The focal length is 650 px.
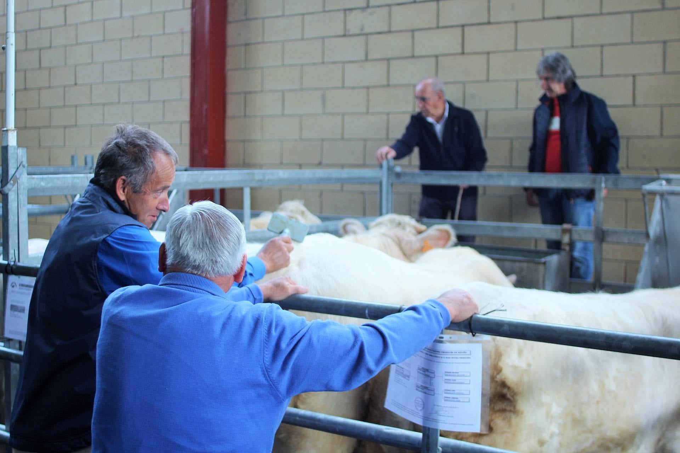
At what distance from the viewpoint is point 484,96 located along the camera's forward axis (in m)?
5.82

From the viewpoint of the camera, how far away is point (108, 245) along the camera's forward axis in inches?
63.7

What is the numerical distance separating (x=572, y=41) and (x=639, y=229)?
5.39ft

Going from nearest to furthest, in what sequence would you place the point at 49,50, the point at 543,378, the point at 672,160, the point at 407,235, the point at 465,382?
1. the point at 465,382
2. the point at 543,378
3. the point at 407,235
4. the point at 672,160
5. the point at 49,50

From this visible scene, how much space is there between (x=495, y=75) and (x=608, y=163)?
1455 millimetres

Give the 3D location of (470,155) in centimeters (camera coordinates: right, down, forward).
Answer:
(104, -57, 519)

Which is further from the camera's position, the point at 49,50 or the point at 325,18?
the point at 49,50

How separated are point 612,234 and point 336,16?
150 inches

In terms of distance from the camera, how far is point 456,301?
145 cm

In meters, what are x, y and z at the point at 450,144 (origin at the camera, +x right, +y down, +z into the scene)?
(0.88, -0.65, 5.15)

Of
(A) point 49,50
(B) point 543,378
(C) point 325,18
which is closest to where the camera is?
(B) point 543,378

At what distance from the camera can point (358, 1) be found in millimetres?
6355

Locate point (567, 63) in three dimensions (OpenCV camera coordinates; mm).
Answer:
(1639, -1172, 4684)

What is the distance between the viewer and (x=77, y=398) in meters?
1.68

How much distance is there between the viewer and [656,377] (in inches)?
76.5

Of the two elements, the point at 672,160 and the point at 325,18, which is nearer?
the point at 672,160

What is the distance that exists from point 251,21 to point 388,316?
6297mm

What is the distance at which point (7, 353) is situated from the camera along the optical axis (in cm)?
208

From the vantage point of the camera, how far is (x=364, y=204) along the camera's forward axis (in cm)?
658

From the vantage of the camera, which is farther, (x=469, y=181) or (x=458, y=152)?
(x=458, y=152)

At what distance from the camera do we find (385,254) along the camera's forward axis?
259cm

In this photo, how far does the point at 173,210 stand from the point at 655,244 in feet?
11.0

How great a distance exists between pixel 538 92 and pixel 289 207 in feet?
8.42
